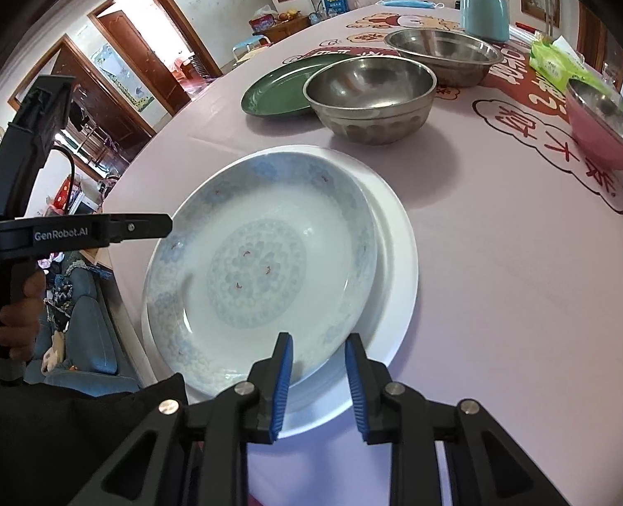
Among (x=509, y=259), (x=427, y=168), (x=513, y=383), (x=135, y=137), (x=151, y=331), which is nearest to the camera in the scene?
(x=513, y=383)

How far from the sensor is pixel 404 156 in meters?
0.188

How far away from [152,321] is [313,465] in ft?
0.500

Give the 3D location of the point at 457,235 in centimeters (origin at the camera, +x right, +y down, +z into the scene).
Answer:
(9.6, -1.3, 14.8)

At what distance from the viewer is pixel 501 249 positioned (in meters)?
0.134

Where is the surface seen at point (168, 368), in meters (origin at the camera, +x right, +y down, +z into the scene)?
(-0.103, 0.080, 0.145)

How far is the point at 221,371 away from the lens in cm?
14.1

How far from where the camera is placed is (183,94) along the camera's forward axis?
2.625 meters

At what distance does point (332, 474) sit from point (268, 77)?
1.464ft

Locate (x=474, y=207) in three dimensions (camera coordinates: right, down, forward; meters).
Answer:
(0.115, -0.035, 0.152)

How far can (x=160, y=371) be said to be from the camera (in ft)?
0.479

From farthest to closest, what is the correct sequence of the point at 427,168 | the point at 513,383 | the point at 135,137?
the point at 135,137, the point at 427,168, the point at 513,383

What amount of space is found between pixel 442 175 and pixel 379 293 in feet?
0.374

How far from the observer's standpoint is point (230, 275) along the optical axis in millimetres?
176

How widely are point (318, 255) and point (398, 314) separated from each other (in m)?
0.063

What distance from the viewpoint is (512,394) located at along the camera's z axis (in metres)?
0.096

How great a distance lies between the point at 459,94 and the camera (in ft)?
0.676

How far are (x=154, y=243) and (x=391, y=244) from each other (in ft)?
0.816

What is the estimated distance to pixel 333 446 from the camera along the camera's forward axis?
0.387ft

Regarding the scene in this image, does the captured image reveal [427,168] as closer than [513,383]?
No

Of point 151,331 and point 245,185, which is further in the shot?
point 245,185

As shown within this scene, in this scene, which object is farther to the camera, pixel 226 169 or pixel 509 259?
pixel 226 169

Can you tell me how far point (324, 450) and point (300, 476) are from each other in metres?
0.027
